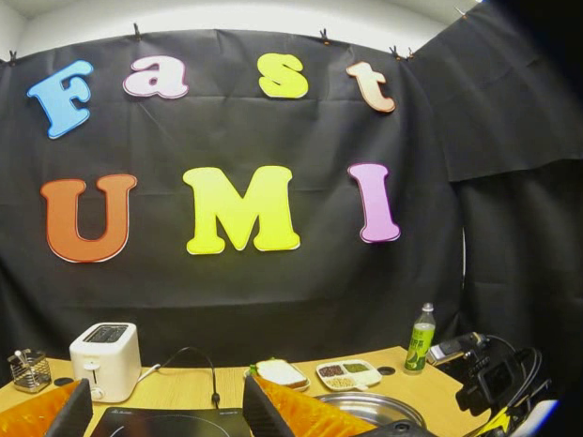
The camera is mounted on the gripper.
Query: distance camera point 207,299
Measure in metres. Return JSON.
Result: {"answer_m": 0.794}
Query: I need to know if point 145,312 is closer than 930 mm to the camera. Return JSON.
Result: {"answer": true}
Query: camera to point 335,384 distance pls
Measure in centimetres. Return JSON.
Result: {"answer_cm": 58.5}
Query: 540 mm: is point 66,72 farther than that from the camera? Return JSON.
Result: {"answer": true}
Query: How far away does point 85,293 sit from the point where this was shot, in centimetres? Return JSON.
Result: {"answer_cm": 67.7}
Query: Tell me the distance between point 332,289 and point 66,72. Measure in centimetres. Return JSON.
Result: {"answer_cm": 125.6}
